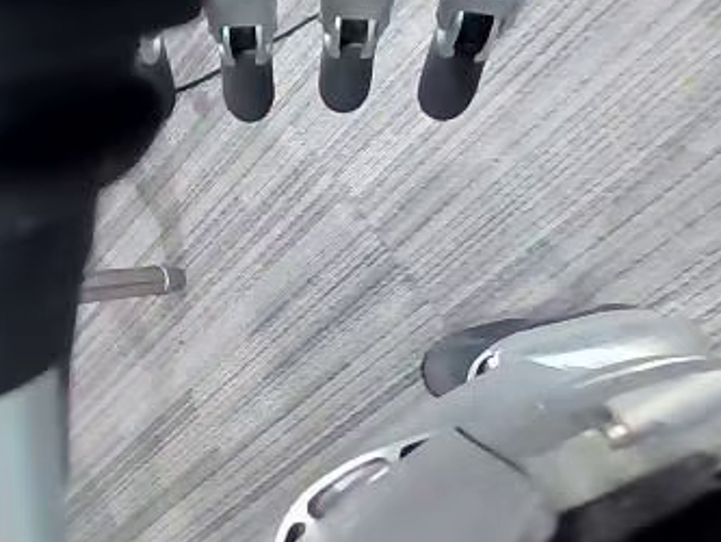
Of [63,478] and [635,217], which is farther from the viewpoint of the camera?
[635,217]

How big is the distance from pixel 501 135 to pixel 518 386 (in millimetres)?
427

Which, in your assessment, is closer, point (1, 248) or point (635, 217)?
point (1, 248)

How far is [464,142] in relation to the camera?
2.064ft

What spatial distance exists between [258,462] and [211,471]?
0.069m

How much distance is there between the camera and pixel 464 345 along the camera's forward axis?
0.626 metres

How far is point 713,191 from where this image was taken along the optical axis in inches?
22.21

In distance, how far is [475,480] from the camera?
6.75 inches

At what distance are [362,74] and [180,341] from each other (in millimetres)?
651

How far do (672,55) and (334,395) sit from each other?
1.407 feet

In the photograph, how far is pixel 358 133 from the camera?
0.667m

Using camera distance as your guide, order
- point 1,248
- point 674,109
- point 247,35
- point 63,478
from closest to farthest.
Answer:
point 1,248
point 63,478
point 247,35
point 674,109

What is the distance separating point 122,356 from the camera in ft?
2.628

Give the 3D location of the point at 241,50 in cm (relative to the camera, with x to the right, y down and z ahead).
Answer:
(-2.8, -5.3, 15.2)

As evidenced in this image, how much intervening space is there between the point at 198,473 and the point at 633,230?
20.93 inches

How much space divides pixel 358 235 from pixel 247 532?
0.369m

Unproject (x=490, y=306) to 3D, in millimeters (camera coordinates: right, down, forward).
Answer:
(115, 32, 634)

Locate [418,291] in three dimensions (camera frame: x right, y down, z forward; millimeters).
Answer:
(54, 19, 659)

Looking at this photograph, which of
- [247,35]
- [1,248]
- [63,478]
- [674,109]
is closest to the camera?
[1,248]

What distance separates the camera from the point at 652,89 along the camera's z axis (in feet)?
1.878

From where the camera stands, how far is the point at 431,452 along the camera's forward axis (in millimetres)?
191

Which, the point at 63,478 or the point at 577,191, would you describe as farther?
the point at 577,191

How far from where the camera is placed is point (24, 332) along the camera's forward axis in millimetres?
59
